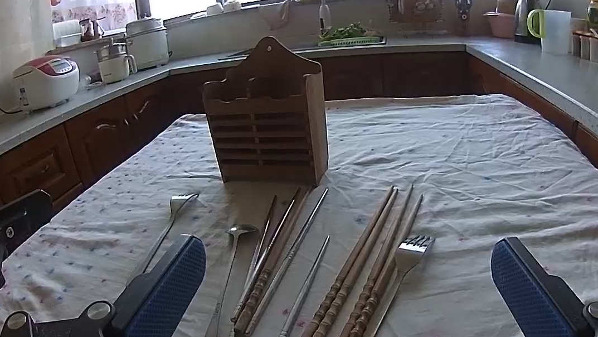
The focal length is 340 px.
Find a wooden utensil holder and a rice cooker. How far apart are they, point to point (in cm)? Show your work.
Wooden utensil holder: pixel (266, 119), depth ≈ 40.8 cm
Rice cooker: pixel (56, 86), depth ≈ 99.2 cm
Gap across the image ≈ 107.7 cm
Depth gap = 99.2 − 40.8 = 58.4 cm
Straight-line distance = √(gap across the image² + depth gap²) = √(107.7² + 58.4²) = 122.5 cm
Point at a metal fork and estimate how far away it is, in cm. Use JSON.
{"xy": [412, 249], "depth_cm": 27.8}
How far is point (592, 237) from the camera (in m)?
0.260
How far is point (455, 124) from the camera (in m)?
0.589
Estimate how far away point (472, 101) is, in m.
0.691
